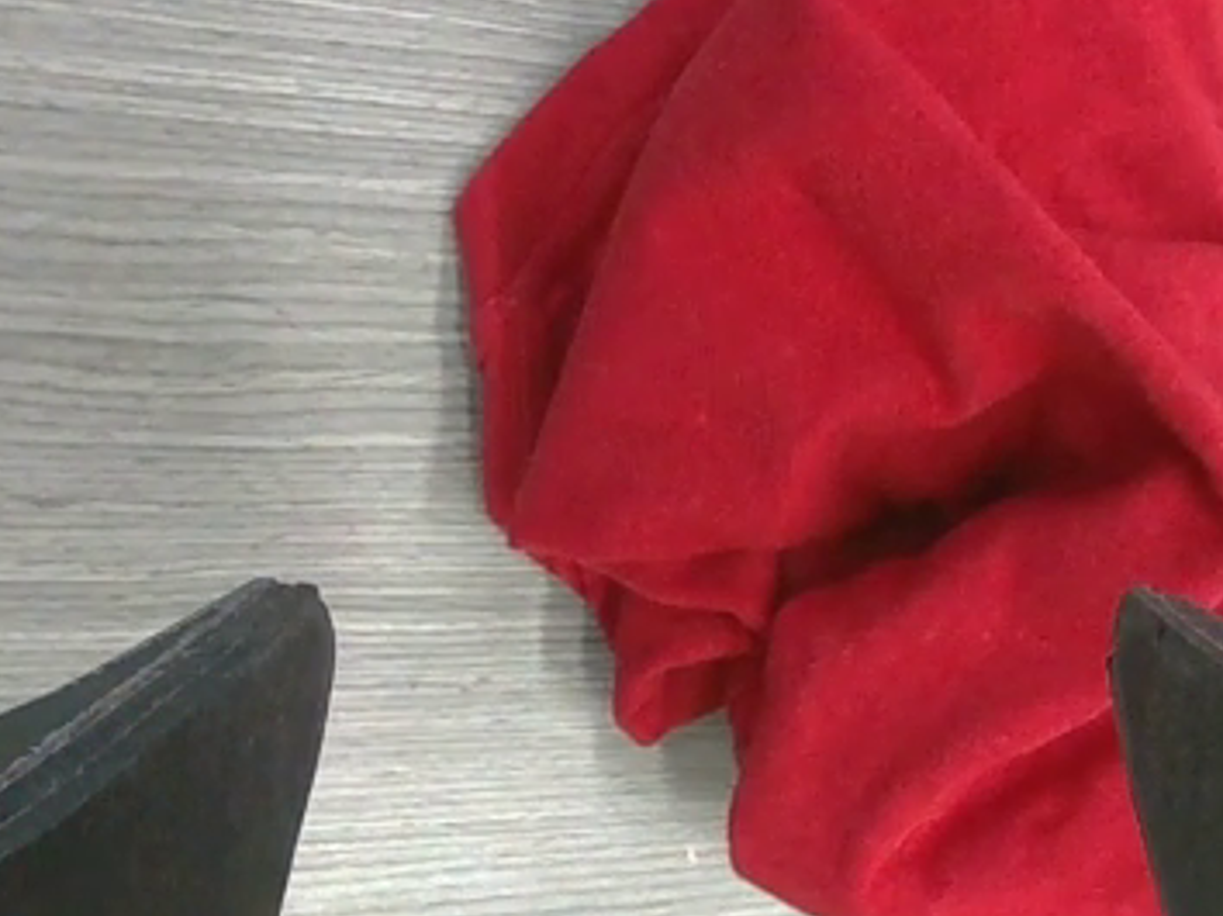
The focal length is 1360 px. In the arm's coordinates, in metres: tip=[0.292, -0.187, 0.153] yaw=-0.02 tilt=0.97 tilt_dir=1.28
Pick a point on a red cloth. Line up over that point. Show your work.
Red cloth: at (910, 316)
Where the gripper would land: (478, 577)
Offset right in the picture ≈ 0.064 m
Offset up in the picture ≈ 0.048 m
Picture right, in the arm's axes = (cos(yaw), sin(yaw)) = (cos(-0.02), sin(-0.02)) = (1.000, -0.020)
Picture up, in the arm's axes = (-sin(yaw), cos(yaw)) = (0.020, 1.000)
Move = offset right · picture right + offset up · picture up = 0.064 · (1.000, -0.020) + 0.048 · (0.020, 1.000) = (0.065, 0.047) m
Target = tip + move = (0.292, -0.187) + (0.065, 0.047) = (0.357, -0.140) m
Distance to move = √(0.065² + 0.047²) = 0.080 m
Lined up before moving (within 0.02 m)? 0.080 ≥ 0.02, so no
